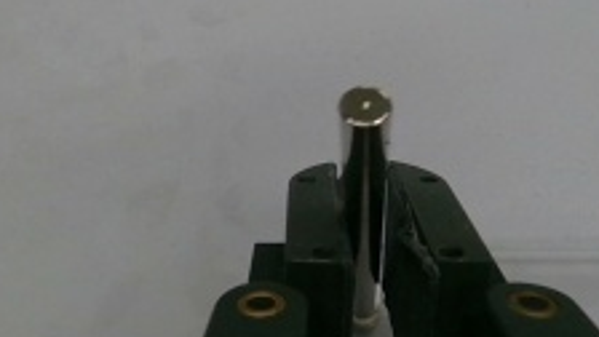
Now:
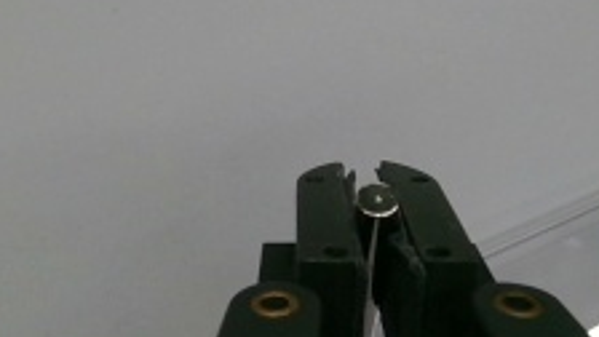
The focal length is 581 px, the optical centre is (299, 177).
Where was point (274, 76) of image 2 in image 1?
out of view
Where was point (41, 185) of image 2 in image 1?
[546, 103]
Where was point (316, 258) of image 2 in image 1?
on the gripper
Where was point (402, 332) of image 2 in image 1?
on the gripper
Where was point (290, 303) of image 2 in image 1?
on the gripper
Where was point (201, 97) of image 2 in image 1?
out of view
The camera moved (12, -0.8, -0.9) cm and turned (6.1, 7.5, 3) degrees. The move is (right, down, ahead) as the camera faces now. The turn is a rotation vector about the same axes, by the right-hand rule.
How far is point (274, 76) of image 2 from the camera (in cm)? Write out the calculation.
In image 1: out of view, so can't triangulate
Depth by eye ≈ 19.9 cm
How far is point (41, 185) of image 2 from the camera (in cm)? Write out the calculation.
In image 1: (546, 103)
Lens distortion: small
Corrected for the turn = (546, 103) rotated by (-6.1, -7.5, -3) degrees = (456, 157)
Shift in x = 456 - 41 = 415 px
Pixels from centre = 456 - 299 = 157 px
Depth = (focal length × move right - pixels from centre × move ahead) / shift = (581 × 12 - 157 × (-0.9)) / 415 = (6972 - (-141.3)) / 415 = 7113.3 / 415 = 17.1 cm
